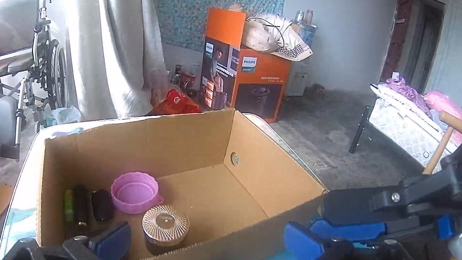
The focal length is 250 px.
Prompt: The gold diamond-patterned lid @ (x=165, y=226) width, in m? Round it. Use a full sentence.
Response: The gold diamond-patterned lid @ (x=165, y=226) is roughly 0.06 m across.

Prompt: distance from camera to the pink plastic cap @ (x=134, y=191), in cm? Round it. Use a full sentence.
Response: The pink plastic cap @ (x=134, y=191) appears at a camera distance of 39 cm.

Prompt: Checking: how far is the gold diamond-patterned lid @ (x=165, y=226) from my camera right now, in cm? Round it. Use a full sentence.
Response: The camera is separated from the gold diamond-patterned lid @ (x=165, y=226) by 31 cm.

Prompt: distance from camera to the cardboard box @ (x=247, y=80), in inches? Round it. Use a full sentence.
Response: Measured from the camera, the cardboard box @ (x=247, y=80) is 58 in away.

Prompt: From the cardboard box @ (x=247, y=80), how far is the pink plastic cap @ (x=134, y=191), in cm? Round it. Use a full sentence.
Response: The direct distance between the cardboard box @ (x=247, y=80) and the pink plastic cap @ (x=134, y=191) works out to 126 cm.

